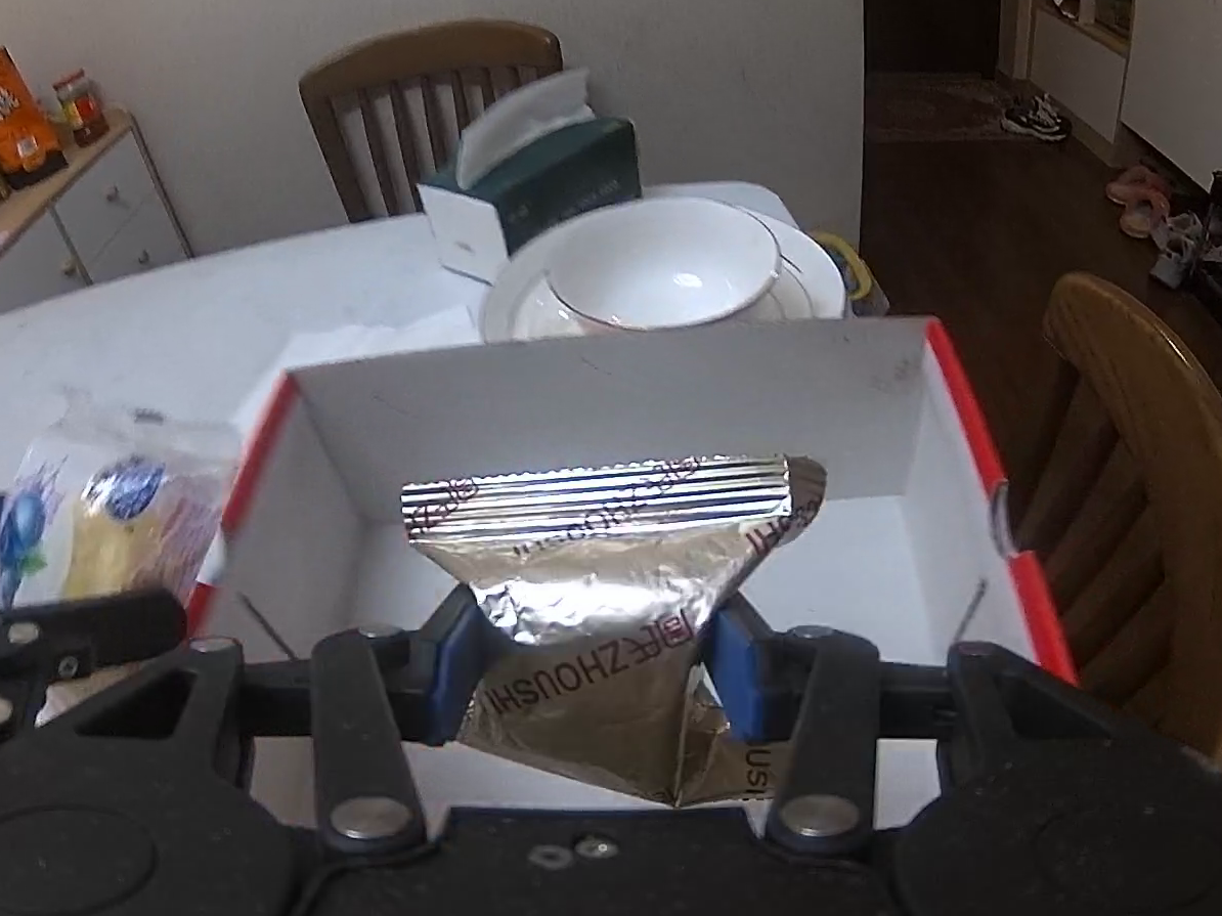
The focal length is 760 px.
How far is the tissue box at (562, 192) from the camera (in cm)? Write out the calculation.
True size ≈ 16.0 cm
Endpoints: (434, 233), (637, 169)
Size in pixels = √((637 − 434)² + (233 − 169)²) = 213 px
Distance = focal length × true size / size in pixels = 760 × 16.0 / 213 = 57.1 cm
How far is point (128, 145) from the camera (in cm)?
111.3
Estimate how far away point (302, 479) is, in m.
0.320
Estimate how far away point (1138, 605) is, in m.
0.373
